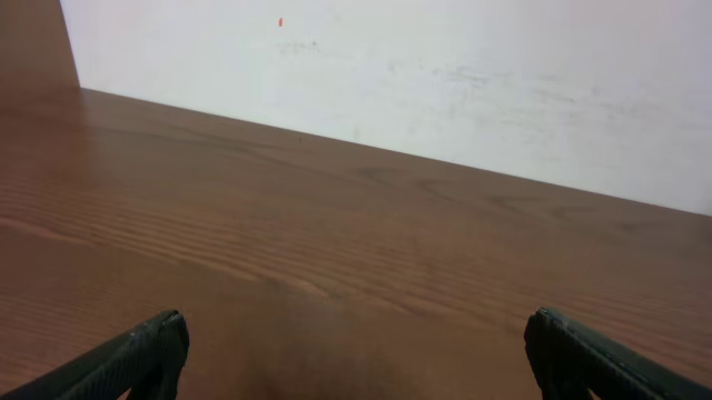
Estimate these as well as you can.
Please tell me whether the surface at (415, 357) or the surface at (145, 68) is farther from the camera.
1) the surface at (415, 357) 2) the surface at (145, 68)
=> 2
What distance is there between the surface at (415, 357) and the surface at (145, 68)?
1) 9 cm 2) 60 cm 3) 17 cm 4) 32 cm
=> 2
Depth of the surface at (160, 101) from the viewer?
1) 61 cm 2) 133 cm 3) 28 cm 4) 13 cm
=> 1
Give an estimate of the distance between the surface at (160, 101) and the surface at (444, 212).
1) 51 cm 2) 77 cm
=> 1
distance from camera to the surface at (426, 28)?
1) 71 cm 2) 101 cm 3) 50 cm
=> 3
